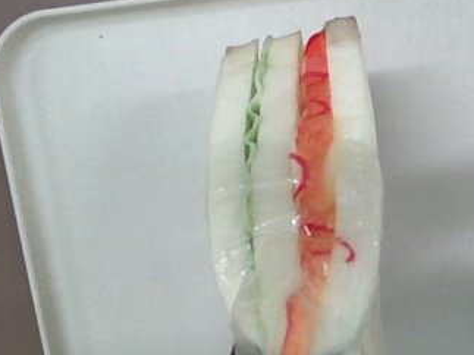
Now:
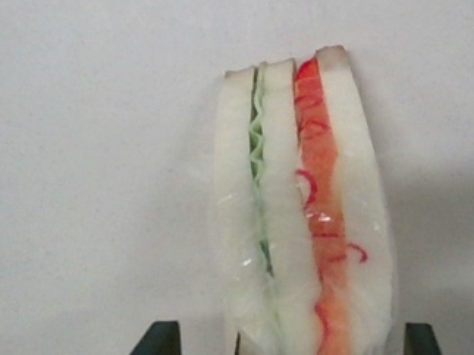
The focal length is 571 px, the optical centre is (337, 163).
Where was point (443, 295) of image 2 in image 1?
out of view
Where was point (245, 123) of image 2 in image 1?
moved
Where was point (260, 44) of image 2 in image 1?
[400, 66]
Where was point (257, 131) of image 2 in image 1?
moved
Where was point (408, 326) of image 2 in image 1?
on the gripper
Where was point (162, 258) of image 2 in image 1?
hidden
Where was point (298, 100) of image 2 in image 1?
moved
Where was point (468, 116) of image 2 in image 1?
out of view
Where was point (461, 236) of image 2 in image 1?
out of view
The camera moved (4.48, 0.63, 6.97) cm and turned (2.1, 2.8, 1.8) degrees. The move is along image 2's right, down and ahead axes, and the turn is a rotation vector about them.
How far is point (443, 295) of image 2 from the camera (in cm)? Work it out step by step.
Same point in image 1: out of view, so can't triangulate
Depth ≈ 22.5 cm
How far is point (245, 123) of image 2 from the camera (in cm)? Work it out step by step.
Same point in image 1: it moved, so can't triangulate
Depth ≈ 18.2 cm
